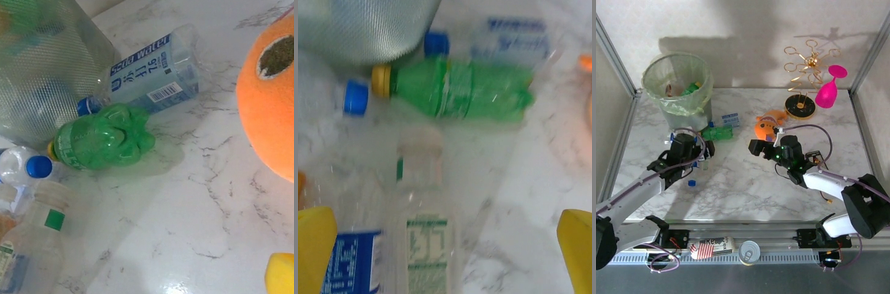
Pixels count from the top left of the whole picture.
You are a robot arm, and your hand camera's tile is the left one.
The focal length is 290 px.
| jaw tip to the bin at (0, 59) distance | 27.0 cm |
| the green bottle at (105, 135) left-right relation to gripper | Left |
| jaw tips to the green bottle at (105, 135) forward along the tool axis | 18.0 cm |
